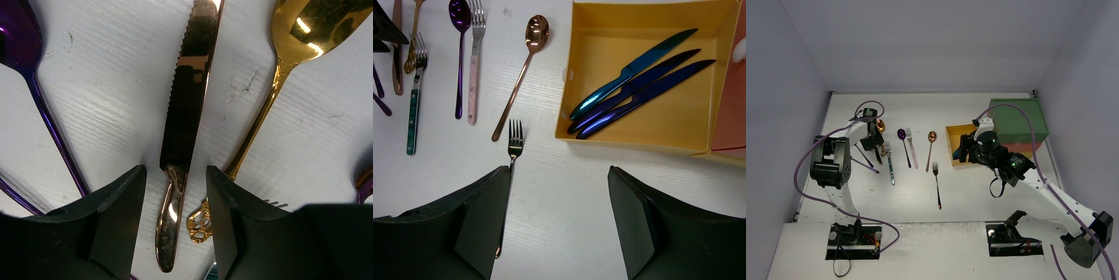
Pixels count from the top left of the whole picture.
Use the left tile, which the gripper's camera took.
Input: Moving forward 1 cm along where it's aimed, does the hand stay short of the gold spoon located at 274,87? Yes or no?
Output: yes
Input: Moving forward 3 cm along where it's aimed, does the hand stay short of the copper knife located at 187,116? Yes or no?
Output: no
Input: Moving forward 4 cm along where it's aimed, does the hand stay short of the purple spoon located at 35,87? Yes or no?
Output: no
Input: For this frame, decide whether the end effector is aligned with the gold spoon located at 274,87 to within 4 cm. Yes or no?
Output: no
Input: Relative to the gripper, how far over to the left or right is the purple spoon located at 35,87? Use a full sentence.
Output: Laterally, the purple spoon located at 35,87 lies away from the gripper tips by 74 mm left.
